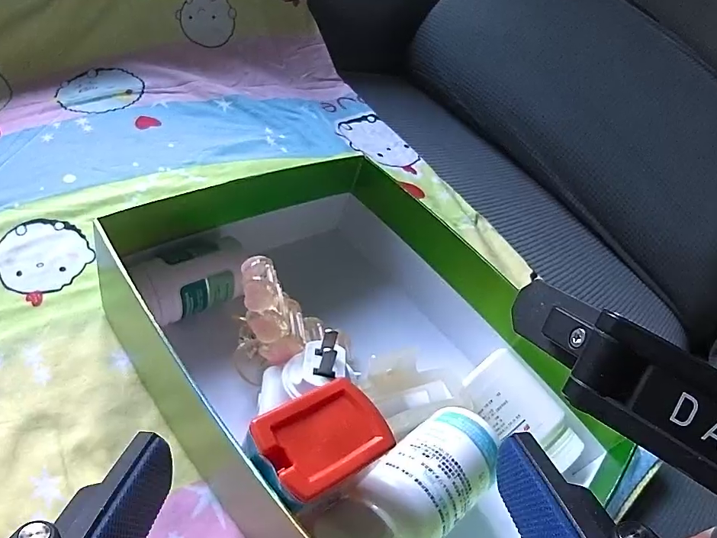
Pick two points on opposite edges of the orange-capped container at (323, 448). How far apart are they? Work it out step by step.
Physical span: about 3.5 cm
Edge pixels: (297, 397), (349, 478)
Span in pixels = sqrt((349 - 297)^2 + (478 - 397)^2) = 96 px
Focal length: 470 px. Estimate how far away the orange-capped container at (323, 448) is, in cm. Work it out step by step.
Distance = focal length * physical span / span in pixels = 470 * 3.5 / 96 = 17.1 cm
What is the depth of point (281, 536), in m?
0.17
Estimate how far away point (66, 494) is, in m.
0.20
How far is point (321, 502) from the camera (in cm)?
17.8
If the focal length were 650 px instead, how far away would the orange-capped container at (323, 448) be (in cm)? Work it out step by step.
Distance = focal length * physical span / span in pixels = 650 * 3.5 / 96 = 23.7 cm
